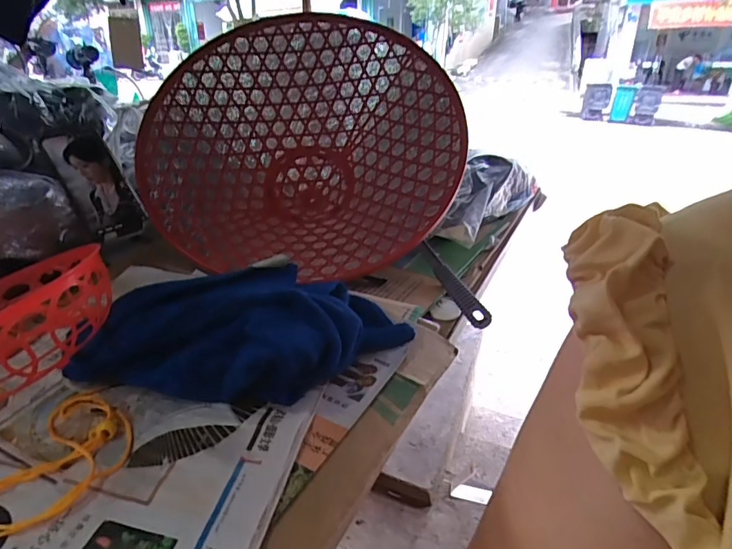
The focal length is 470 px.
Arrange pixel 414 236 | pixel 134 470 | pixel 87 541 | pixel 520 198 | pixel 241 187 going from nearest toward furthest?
pixel 87 541
pixel 134 470
pixel 414 236
pixel 241 187
pixel 520 198

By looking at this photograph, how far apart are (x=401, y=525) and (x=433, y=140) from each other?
0.98 meters

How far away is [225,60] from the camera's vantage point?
2.161 ft

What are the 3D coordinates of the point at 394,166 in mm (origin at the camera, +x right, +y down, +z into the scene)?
(40, -152, 659)

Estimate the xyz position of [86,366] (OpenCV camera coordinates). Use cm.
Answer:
(-22.2, 7.3, 35.5)

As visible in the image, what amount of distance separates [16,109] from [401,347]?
650 millimetres

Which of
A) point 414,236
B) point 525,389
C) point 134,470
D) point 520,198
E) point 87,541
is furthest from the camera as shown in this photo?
point 525,389

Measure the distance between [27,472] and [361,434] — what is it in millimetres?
223

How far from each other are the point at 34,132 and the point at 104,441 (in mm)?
571

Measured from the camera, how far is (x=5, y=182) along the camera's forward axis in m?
0.48

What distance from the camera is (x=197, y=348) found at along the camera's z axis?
35.9 cm

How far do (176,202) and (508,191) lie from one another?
20.59 inches

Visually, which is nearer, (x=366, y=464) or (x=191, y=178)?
(x=366, y=464)

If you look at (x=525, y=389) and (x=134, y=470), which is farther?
(x=525, y=389)

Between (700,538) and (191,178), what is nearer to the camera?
(700,538)

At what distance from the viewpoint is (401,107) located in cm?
67.1

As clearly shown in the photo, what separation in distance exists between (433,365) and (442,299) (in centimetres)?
17.0

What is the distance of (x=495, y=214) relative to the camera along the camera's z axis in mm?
787

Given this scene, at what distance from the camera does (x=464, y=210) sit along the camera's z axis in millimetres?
696

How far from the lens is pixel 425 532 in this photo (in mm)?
1164

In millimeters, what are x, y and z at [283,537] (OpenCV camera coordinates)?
(-49, 154, 270)

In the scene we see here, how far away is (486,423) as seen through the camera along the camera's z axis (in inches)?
78.97

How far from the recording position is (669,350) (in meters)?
0.17
